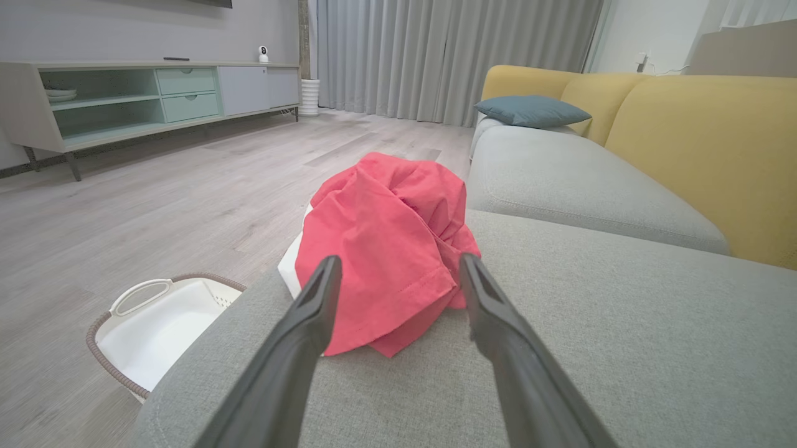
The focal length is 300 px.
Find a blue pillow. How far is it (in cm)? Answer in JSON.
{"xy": [532, 111], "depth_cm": 160.6}
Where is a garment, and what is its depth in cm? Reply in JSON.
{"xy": [386, 216], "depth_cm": 21.6}
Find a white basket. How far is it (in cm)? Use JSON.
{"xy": [142, 335], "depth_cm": 55.8}
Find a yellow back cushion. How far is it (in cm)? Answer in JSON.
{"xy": [704, 129], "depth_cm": 82.5}
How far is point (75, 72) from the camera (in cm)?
136.1
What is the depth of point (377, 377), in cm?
23.5
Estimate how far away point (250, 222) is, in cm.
117.0
